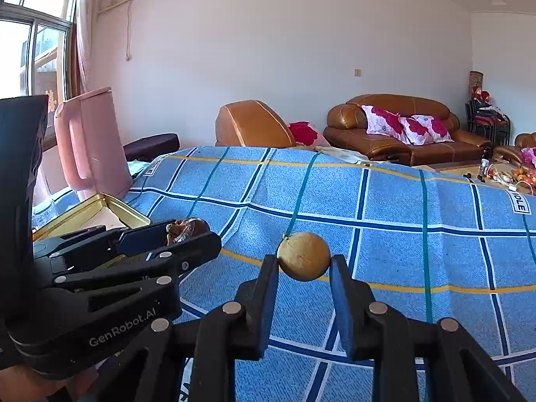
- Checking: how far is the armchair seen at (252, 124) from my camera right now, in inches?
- ~49.1 in
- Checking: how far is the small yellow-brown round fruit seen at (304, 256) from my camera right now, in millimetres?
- ~114 mm
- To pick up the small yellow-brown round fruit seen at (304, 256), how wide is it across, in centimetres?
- ~2.7 cm
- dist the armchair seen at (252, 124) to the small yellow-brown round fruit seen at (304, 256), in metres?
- ~1.243 m
